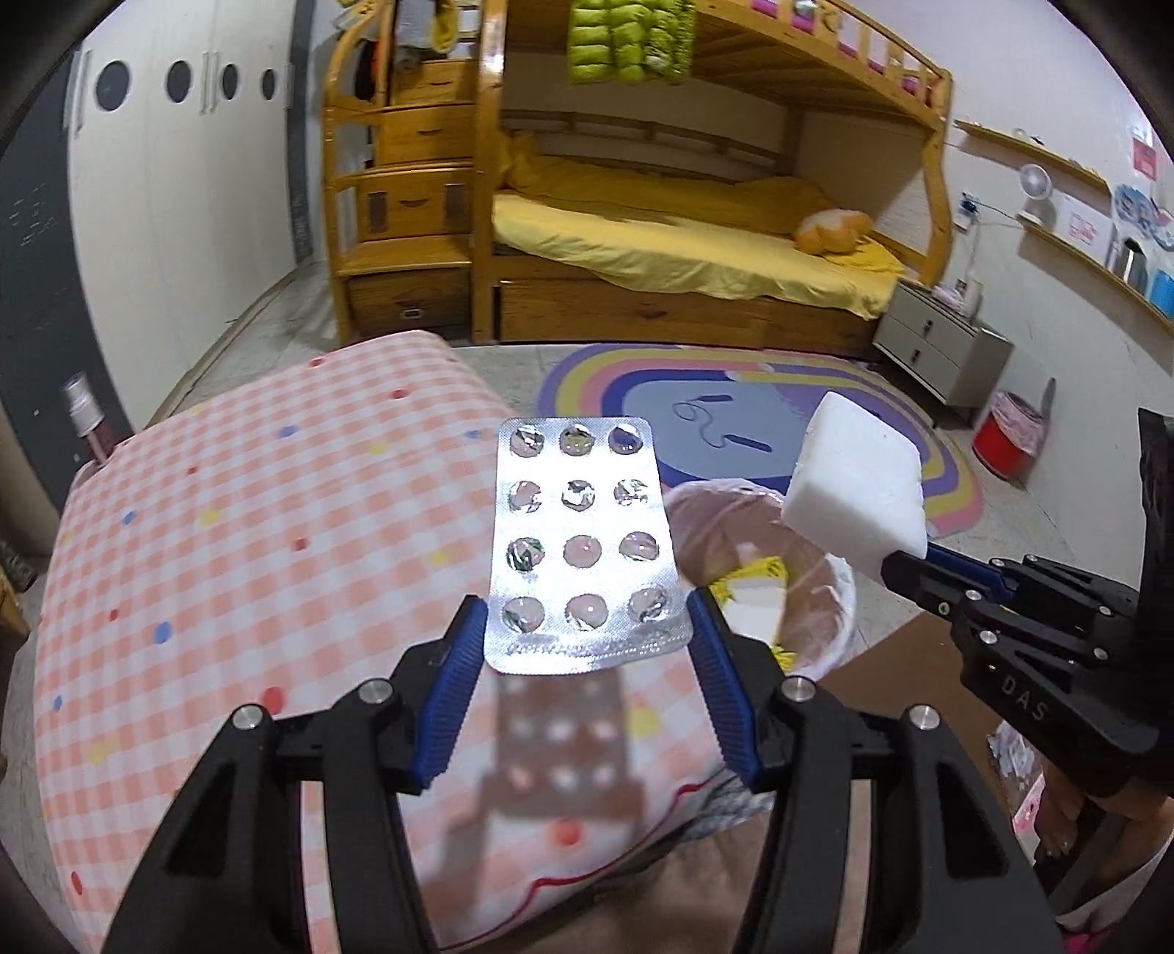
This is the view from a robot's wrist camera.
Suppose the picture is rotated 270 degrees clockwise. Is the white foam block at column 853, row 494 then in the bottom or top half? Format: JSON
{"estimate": "top"}
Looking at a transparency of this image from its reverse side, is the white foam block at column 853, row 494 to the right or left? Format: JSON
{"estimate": "left"}
